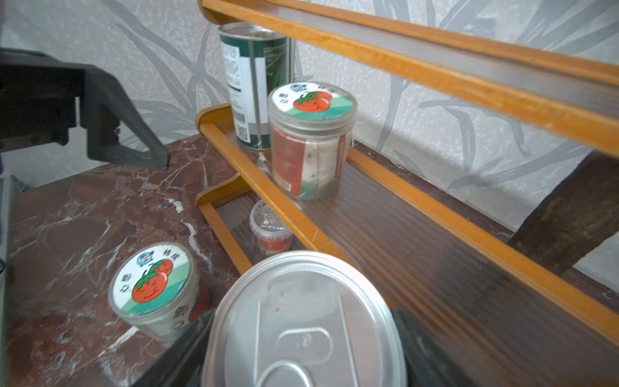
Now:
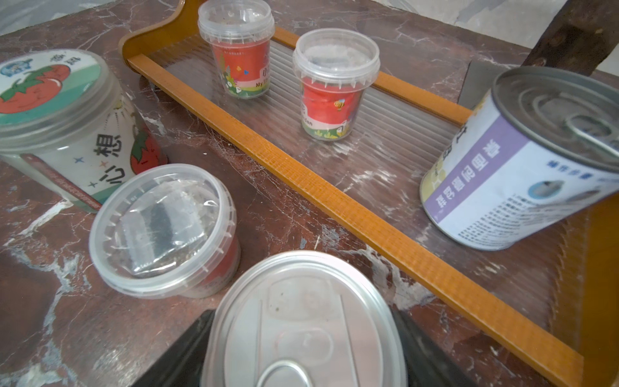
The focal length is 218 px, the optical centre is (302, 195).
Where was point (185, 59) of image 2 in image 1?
[236, 202]
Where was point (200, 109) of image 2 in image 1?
[239, 266]
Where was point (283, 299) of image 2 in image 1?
moved
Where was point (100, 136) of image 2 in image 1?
[178, 308]
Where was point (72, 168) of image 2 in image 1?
[159, 326]
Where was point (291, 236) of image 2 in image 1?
out of view
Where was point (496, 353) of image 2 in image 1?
out of view
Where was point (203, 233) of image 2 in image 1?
out of view
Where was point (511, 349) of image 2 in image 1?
out of view
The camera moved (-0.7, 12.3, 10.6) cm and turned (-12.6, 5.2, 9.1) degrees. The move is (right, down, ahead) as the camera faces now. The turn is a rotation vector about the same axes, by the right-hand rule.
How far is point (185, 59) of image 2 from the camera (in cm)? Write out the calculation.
Same point in image 1: (236, 202)
Lens distortion: small, but non-square pixels can throw off triangulation
Estimated depth ≈ 30.9 cm
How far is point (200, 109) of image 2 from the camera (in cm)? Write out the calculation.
Same point in image 1: (239, 266)
Lens distortion: small, but non-square pixels can throw off triangulation
Estimated depth ≈ 22.2 cm
